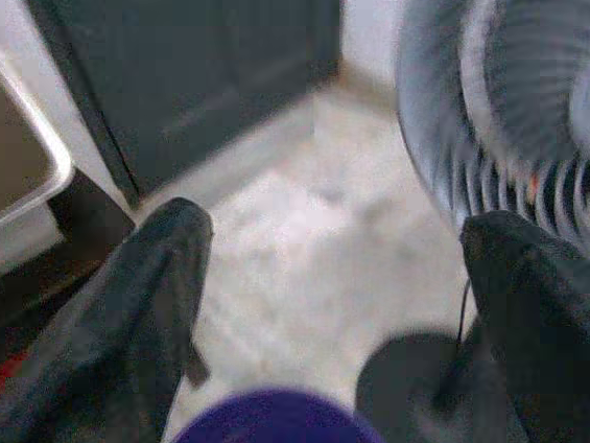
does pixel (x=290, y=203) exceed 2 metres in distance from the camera No
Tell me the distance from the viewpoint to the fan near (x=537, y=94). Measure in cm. Around 22 centimetres.
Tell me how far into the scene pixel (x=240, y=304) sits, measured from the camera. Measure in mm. 889 millimetres from the camera.
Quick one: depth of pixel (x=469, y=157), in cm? Depth: 26 centimetres.
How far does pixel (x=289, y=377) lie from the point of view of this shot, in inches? I'd estimate 31 inches.
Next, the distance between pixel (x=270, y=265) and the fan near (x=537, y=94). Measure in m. About 0.76 metres apart.
